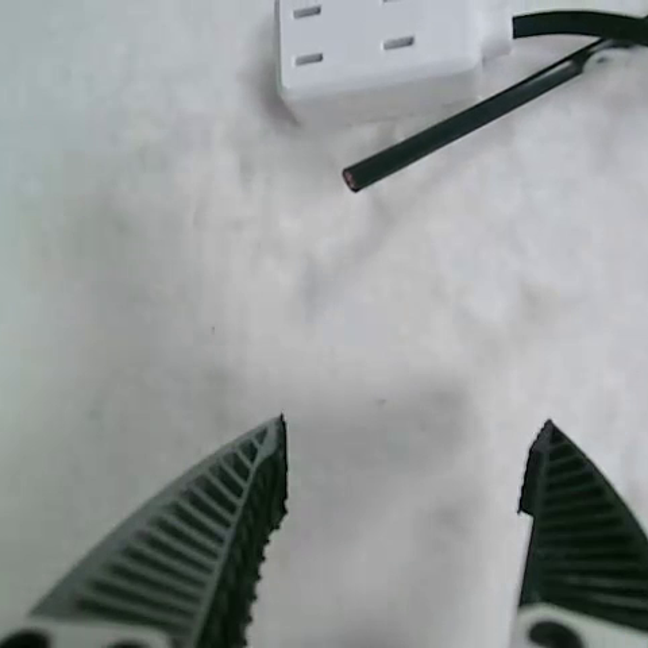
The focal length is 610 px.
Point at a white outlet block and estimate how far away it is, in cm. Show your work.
Position in the image: (357, 60)
Opposite edges: (277, 62), (481, 62)
Apparent size = 481 − 277 = 204 px
Real size ≈ 4.7 cm
Depth = focal length × real size ÷ apparent size = 610 × 4.7 ÷ 204 = 14.1 cm
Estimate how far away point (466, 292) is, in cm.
14.7
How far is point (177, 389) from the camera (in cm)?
16.6
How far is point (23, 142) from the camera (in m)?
0.187
